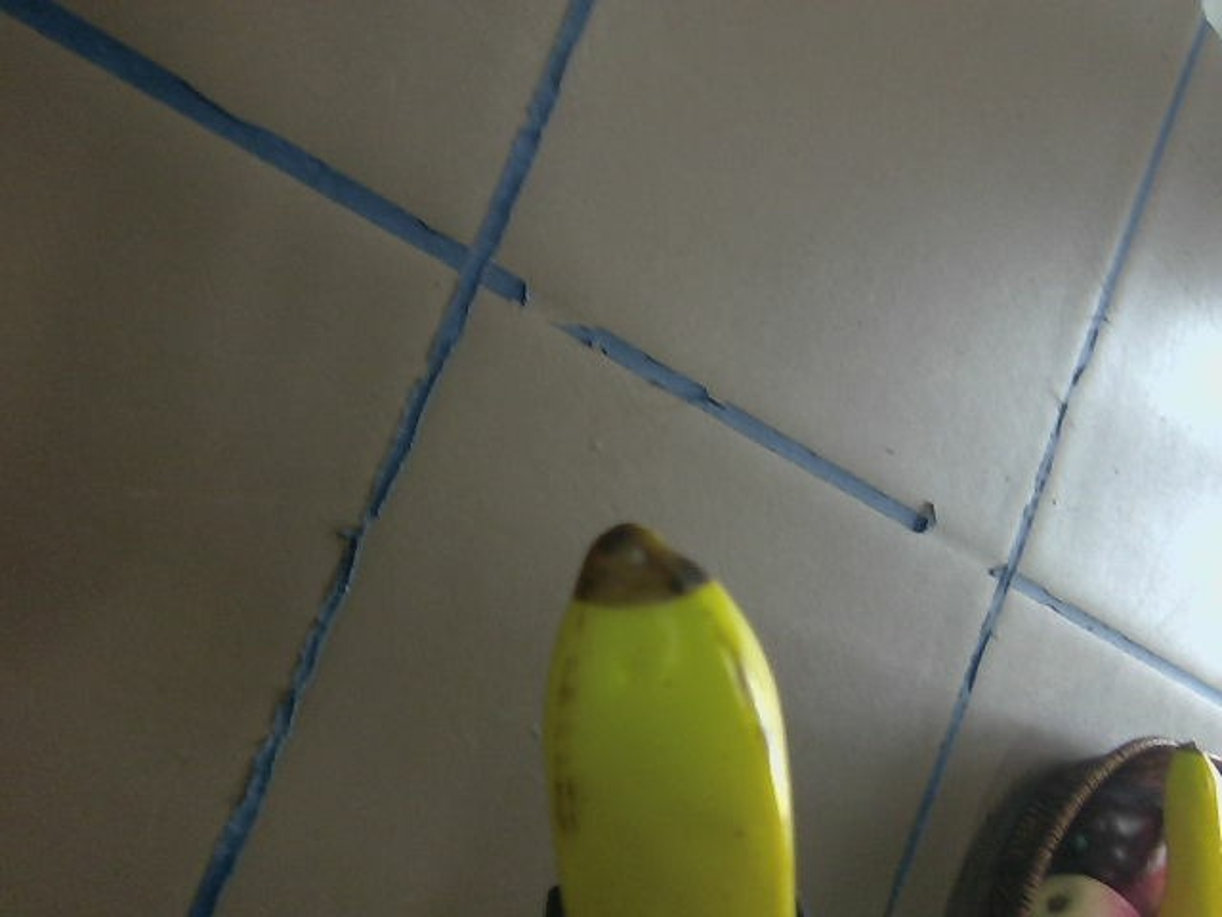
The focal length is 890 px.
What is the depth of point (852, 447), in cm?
46.8
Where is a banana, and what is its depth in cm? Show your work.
Position in the image: (663, 730)
Edge pixels: (545, 727), (782, 716)
Size in pixels = sqrt((782 - 545)^2 + (727 - 716)^2) = 237 px
Real size ≈ 3.7 cm
Distance = focal length * real size / size in pixels = 890 * 3.7 / 237 = 13.9 cm
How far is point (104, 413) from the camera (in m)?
0.284
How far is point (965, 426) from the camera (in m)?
0.515
